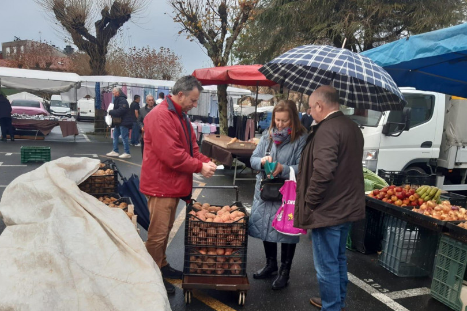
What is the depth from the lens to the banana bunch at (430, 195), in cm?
471.5
